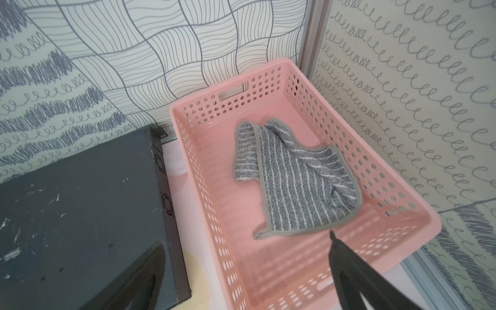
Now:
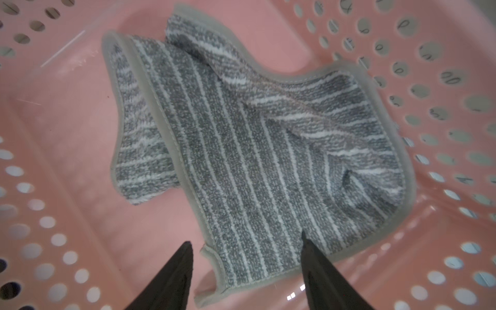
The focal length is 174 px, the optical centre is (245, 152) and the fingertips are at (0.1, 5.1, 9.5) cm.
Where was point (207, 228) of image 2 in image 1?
[265, 199]
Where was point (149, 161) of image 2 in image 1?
[250, 164]
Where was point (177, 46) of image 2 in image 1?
[268, 128]
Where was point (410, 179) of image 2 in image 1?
[359, 194]
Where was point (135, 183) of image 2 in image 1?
[243, 171]
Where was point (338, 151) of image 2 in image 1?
[326, 174]
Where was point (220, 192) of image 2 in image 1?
[273, 186]
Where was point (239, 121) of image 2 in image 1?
[286, 158]
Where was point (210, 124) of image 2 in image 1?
[274, 157]
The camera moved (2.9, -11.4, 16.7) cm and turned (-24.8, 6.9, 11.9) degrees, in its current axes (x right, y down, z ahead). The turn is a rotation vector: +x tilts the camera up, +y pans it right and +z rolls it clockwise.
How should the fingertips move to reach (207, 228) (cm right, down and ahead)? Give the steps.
Match in image 1: (265, 199)
Lens distortion: small
Corrected for the turn = (265, 199) rotated by (24.8, -6.9, -11.9) degrees = (245, 120)
Parallax in y = 120 − 228 = -108 px
Pixels from centre = 120 − 152 = -32 px
Depth = (focal length × move down − pixels from centre × move ahead) / parallax = (174 × (-11.4) − (-32) × 16.7) / (-108) = (-1983.6 − (-534.4)) / (-108) = -1449.2 / (-108) = 13.4 cm
Right of the camera ≈ -2.9 cm
Down from the camera ≈ 5.4 cm
From the fingertips = (right, down, depth) − fingertips = (-2.9, 5.4, 13.4) − (0.1, 5.1, 9.5) = (-3.0, 0.3, 3.9) cm
Between the fingers? no
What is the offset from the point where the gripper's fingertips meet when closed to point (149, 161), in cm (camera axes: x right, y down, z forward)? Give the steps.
Match in image 1: (250, 164)
Lens distortion: small
Corrected for the turn = (250, 164) rotated by (24.8, -6.9, -11.9) degrees = (223, 87)
Parallax in x = 223 − 149 = 74 px
Pixels from centre = 223 − 245 = -22 px
Depth = (focal length × move right − pixels from centre × move ahead) / parallax = (174 × 2.9 − (-22) × 16.7) / 74 = (504.6 − (-367.4)) / 74 = 872 / 74 = 11.8 cm
Right of the camera = (x − centre x) × depth / focal length = (149 − 245) × 11.8 / 174 = -6.5 cm
Down from the camera = (y − centre y) × depth / focal length = (161 − 152) × 11.8 / 174 = 0.6 cm
From the fingertips = (right, down, depth) − fingertips = (-6.5, 0.6, 11.8) − (0.1, 5.1, 9.5) = (-6.6, -4.5, 2.3) cm
Between the fingers? no
